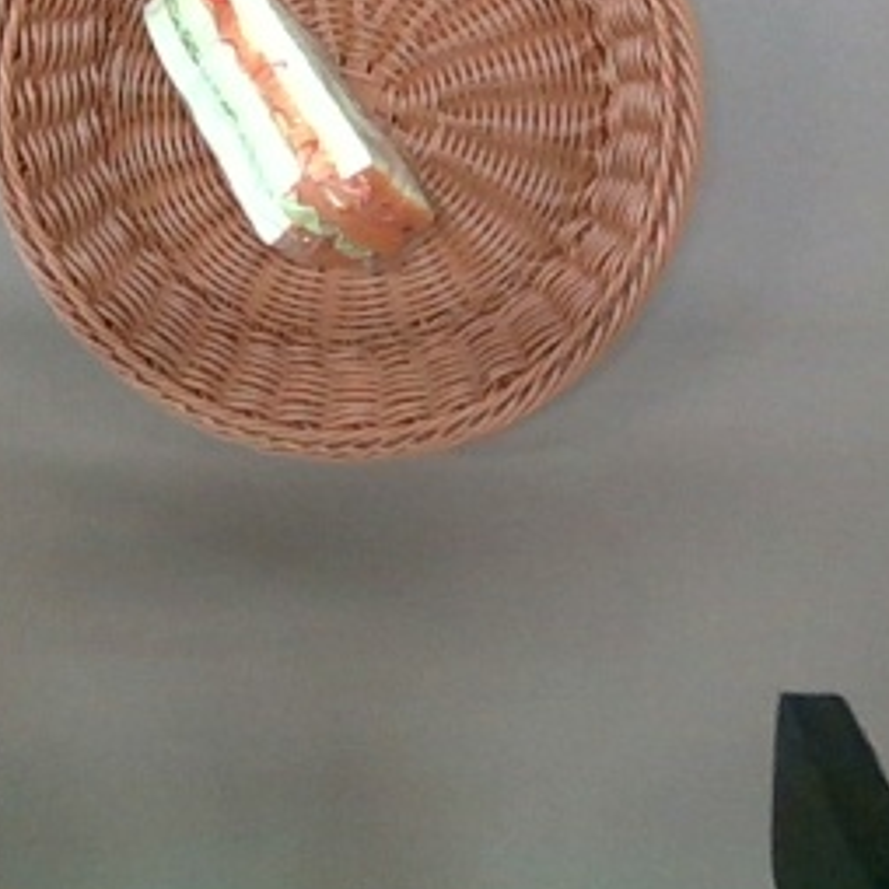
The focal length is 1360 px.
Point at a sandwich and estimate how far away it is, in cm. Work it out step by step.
Pixel: (327, 190)
Edge pixels: (217, 159), (334, 71)
Apparent span = √((334 − 217)² + (159 − 71)²) = 146 px
Physical span ≈ 5.5 cm
Depth = focal length × physical span ÷ apparent span = 1360 × 5.5 ÷ 146 = 51.2 cm
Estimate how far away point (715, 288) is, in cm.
61.8
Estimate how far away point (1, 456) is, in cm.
64.1
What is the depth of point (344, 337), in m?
0.607
